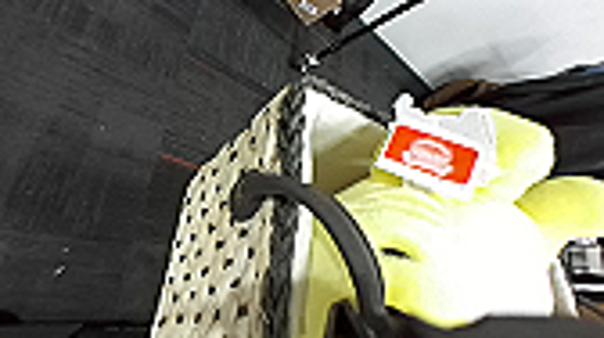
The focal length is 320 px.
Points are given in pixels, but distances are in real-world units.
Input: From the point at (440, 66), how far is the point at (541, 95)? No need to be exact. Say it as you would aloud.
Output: twenty inches
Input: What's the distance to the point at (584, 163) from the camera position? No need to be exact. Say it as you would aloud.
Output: forty-six inches
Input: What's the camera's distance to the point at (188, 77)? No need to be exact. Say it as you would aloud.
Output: thirty-five inches
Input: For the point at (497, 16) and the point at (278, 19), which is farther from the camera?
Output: the point at (497, 16)
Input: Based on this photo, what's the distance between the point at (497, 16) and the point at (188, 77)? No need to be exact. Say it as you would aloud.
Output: fifty-three inches
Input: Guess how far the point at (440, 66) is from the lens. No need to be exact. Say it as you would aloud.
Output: sixty-seven inches
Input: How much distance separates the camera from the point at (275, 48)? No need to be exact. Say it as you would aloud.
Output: forty-six inches
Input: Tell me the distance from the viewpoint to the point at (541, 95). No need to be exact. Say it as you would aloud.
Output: fifty-three inches
